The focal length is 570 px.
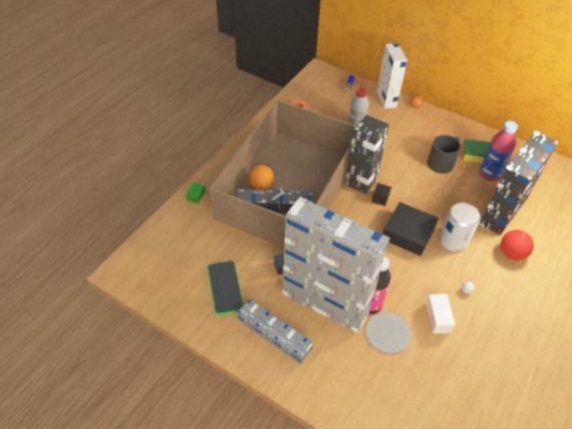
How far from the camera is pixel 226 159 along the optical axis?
163.0 centimetres

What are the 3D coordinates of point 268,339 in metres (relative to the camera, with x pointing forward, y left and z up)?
(1.260, 0.039, -0.278)

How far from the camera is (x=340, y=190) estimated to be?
156.5cm

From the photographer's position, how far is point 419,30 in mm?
1702

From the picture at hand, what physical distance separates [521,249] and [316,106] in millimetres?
755

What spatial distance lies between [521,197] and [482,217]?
129 millimetres

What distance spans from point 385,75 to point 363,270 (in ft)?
2.769

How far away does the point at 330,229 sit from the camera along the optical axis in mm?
1097

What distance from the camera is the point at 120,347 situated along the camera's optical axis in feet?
6.463

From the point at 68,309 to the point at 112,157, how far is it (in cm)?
78.8

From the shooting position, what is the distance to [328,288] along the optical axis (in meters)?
1.222

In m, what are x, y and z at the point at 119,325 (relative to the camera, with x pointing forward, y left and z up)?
(2.024, 0.599, -0.399)

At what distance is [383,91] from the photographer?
1780 mm

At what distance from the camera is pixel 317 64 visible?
6.319ft

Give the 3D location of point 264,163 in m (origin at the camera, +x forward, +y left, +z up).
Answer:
(1.619, 0.061, 0.147)

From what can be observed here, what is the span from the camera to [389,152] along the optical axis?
5.461 ft
